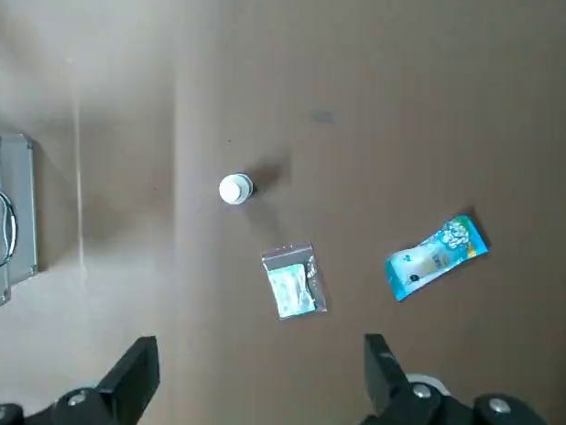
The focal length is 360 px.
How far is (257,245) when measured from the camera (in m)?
0.621

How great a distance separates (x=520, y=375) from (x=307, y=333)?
0.398m

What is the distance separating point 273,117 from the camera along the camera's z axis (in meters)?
0.590

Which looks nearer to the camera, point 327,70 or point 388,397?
point 388,397

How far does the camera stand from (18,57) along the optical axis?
58.8 cm

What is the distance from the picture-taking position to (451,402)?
0.319 feet

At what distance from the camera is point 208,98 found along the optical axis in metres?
0.589

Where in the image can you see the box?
(7, 221)

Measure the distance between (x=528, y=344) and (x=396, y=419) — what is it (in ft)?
2.347

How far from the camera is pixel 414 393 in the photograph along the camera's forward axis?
0.095 metres

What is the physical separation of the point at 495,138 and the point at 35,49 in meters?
0.779

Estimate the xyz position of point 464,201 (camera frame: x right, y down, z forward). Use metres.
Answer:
(0.309, -0.018, 0.601)

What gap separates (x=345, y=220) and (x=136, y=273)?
1.257ft

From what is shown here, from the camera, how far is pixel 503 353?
0.636 meters

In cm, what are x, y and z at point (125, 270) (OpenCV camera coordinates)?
(-28.4, 10.5, 63.4)

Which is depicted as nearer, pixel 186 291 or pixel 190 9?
pixel 190 9

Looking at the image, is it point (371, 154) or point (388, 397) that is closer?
point (388, 397)

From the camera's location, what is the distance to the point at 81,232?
62.7cm
